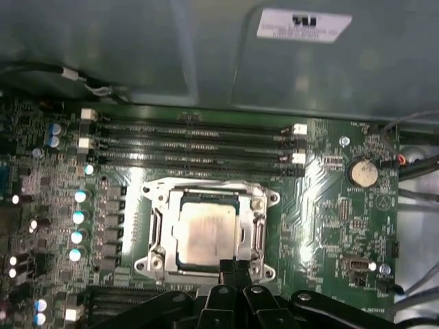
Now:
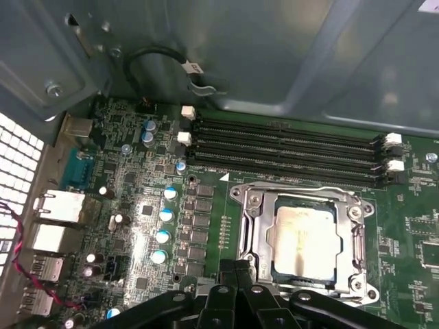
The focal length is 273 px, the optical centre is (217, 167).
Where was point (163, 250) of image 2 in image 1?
[82, 246]
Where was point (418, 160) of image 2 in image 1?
[331, 145]
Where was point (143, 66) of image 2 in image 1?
[24, 76]
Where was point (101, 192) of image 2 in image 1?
[14, 201]
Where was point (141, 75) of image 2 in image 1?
[29, 83]
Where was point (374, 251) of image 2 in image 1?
[277, 236]
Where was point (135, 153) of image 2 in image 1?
[47, 156]
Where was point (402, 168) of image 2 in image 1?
[303, 162]
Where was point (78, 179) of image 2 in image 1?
out of view
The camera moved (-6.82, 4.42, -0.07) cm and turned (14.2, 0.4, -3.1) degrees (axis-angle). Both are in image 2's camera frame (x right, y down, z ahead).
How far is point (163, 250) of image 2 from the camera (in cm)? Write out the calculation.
In image 1: (82, 246)
Lens distortion: small
Corrected for the turn = (82, 246) rotated by (-14.2, -0.4, 3.1) degrees = (58, 318)
Shift in x = 58 - 163 = -105 px
Pixels from centre = 58 - 217 = -159 px
Depth = (focal length × move right - pixels from centre × move ahead) / shift = (273 × (-6.82) - (-159) × (-0.07)) / (-105) = (-1861.86 - 11.13) / (-105) = -1872.99 / (-105) = 17.8 cm
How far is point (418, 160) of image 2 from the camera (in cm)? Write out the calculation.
In image 1: (331, 145)
Lens distortion: small
Corrected for the turn = (331, 145) rotated by (-14.2, -0.4, 3.1) degrees = (329, 219)
Shift in x = 329 - 418 = -89 px
Pixels from centre = 329 - 217 = 112 px
Depth = (focal length × move right - pixels from centre × move ahead) / shift = (273 × (-6.82) - 112 × (-0.07)) / (-89) = (-1861.86 - (-7.84)) / (-89) = -1854.02 / (-89) = 20.8 cm
